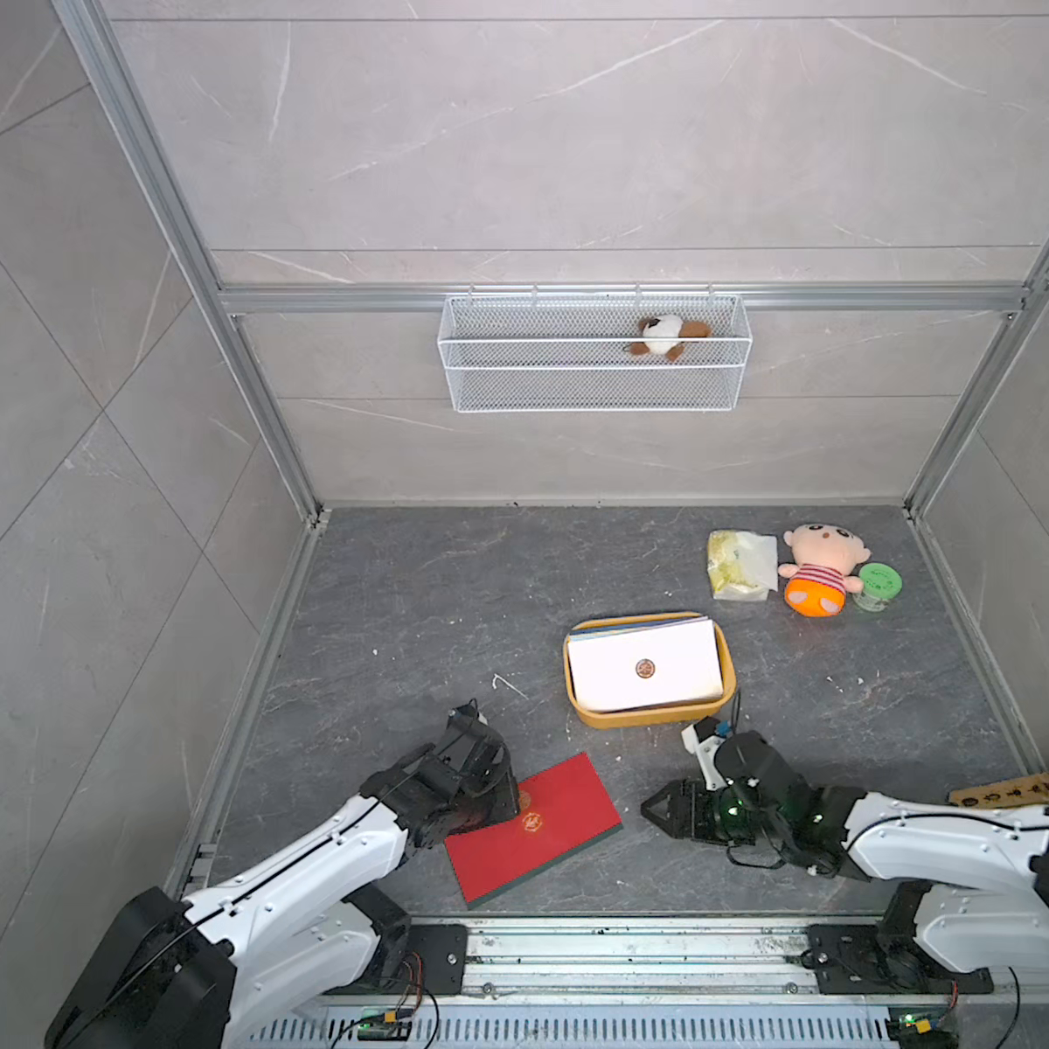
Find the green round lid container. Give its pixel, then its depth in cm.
(882, 583), 104.9 cm
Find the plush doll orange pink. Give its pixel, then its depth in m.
(819, 580), 1.043 m
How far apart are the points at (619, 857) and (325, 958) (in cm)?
37.9
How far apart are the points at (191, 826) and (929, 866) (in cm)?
93.0
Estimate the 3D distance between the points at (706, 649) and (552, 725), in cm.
25.7
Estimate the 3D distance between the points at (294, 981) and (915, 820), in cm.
55.2
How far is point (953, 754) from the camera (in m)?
0.916
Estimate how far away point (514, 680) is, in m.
0.990
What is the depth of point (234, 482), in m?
1.025
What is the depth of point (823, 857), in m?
0.621
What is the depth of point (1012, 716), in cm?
100.2
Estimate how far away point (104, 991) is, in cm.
41.9
